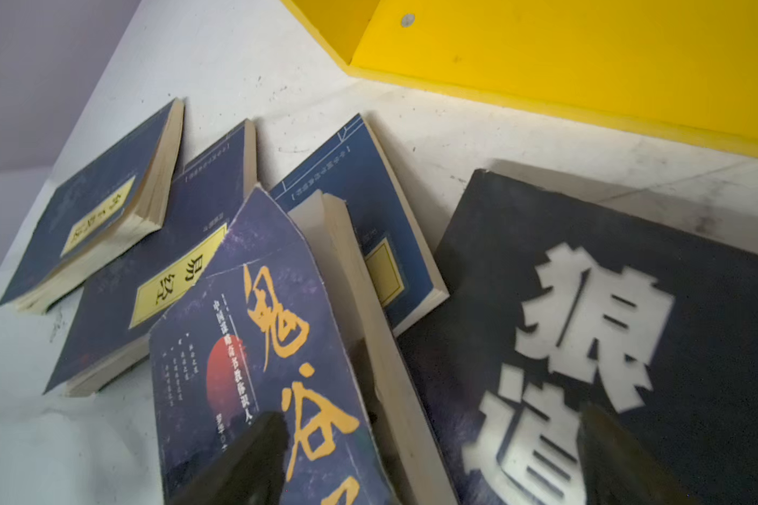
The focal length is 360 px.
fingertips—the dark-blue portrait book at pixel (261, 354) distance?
10.1 cm.
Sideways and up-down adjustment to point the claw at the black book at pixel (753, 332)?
Right by 10.1 cm / up by 0.9 cm.
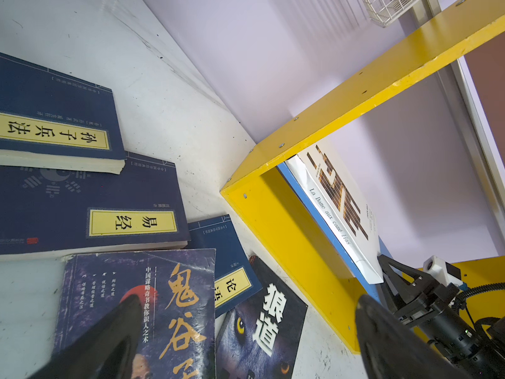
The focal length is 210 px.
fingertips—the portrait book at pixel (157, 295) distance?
18.7 cm.
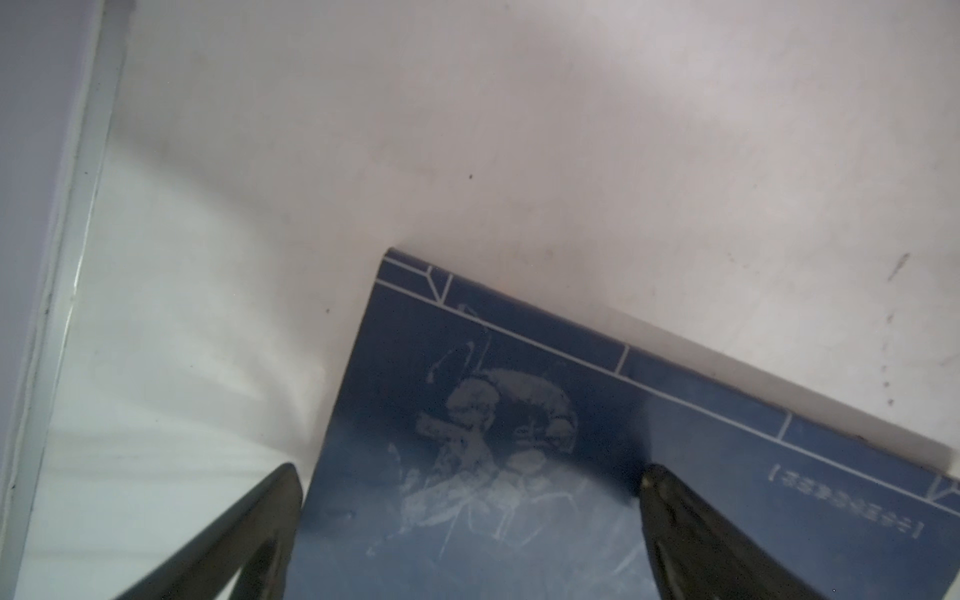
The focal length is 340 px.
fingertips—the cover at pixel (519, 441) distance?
2.0 cm.
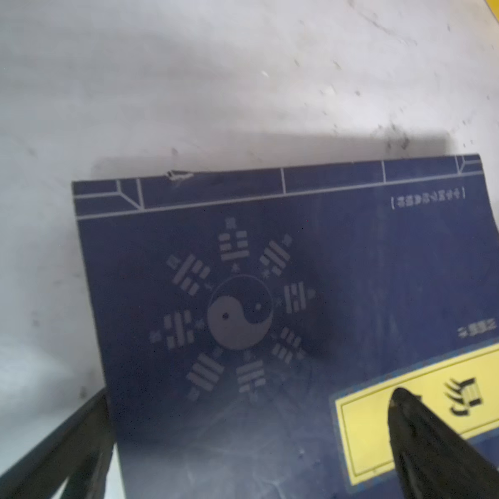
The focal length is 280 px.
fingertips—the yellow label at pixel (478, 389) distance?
10.3 cm.
